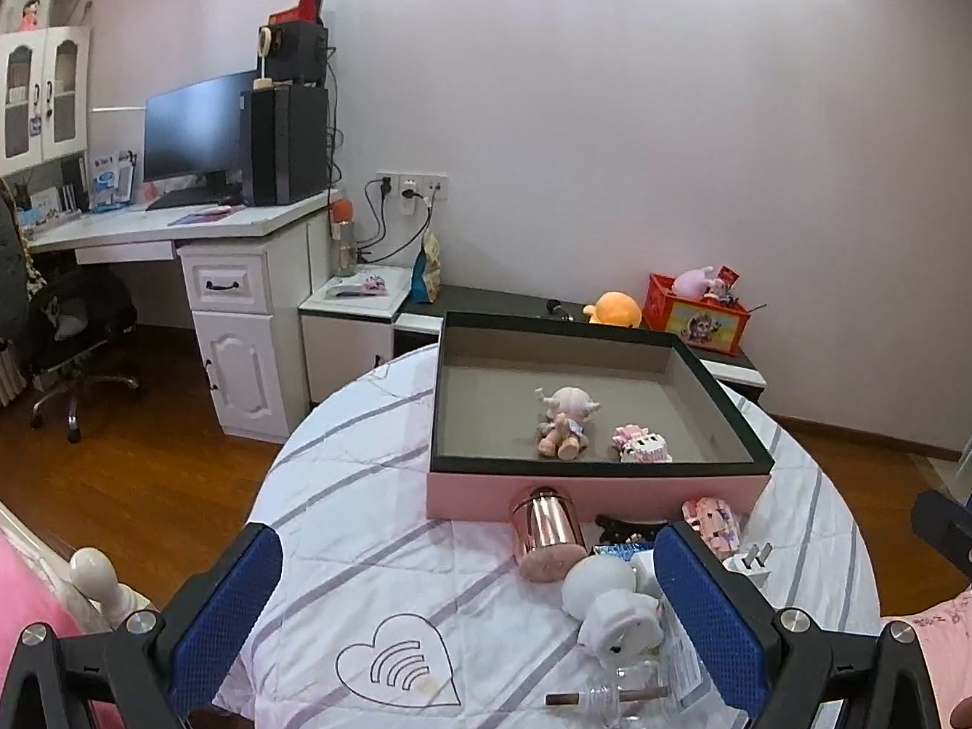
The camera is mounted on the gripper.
[INFO] farthest of the monitor and the rose-gold cup: the monitor
[INFO] the rose-gold cup width, estimated: 0.042 m
[INFO] the white toy seen at (618, 618) distance from lens: 0.206 m
